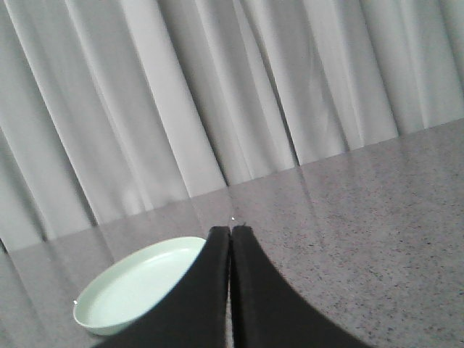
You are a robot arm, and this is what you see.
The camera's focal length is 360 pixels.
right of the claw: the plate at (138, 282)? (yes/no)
No
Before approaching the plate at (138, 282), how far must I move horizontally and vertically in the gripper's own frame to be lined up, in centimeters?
12.2 to the left and 25.8 down
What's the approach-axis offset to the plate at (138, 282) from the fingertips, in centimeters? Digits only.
29.7
